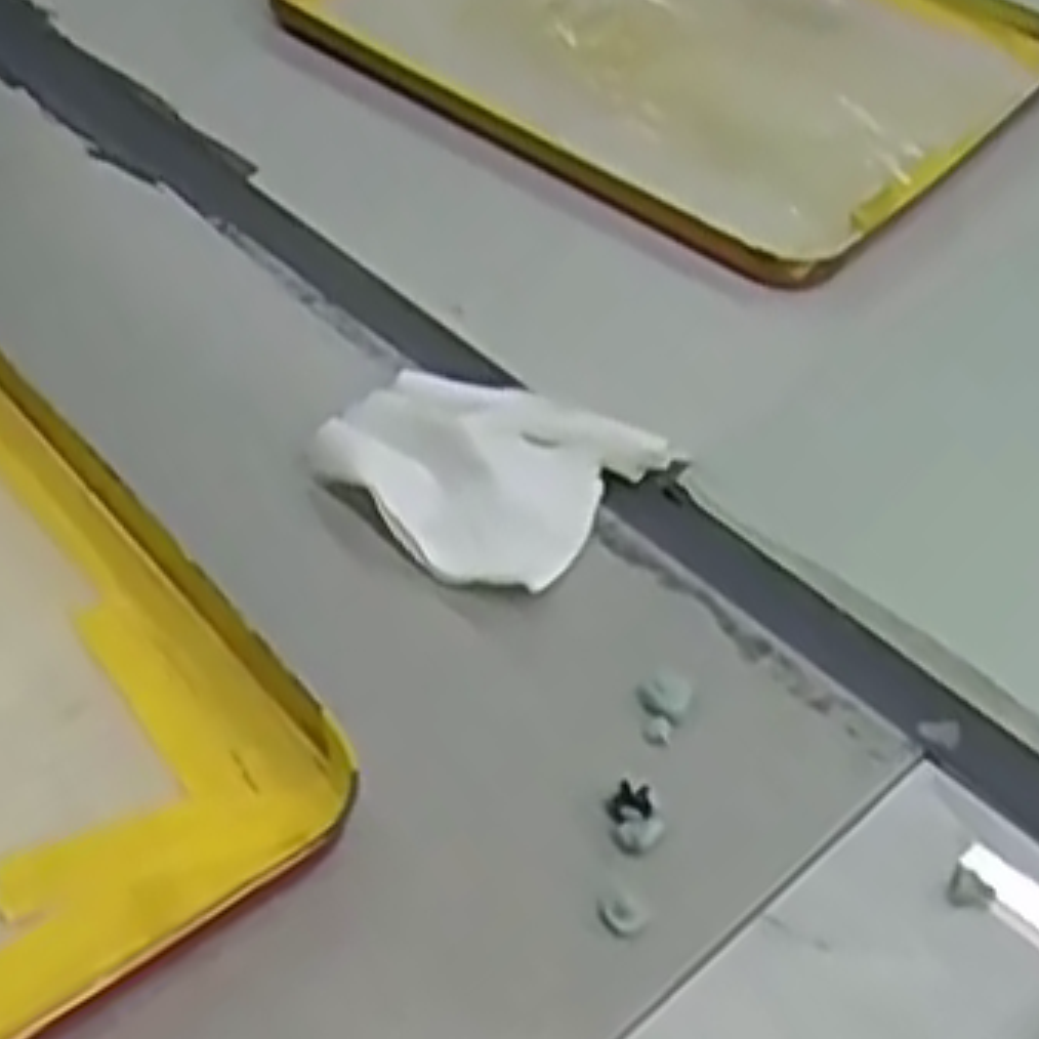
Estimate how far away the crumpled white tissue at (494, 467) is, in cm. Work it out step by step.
Opposite edges: (311, 446), (675, 460)
Actual size ≈ 9.8 cm
Apparent size = √((675 - 311)² + (460 - 446)²) = 364 px
Focal length ≈ 1740 px
Distance from the camera = focal length · actual size / apparent size = 1740 · 9.8 / 364 = 46.8 cm
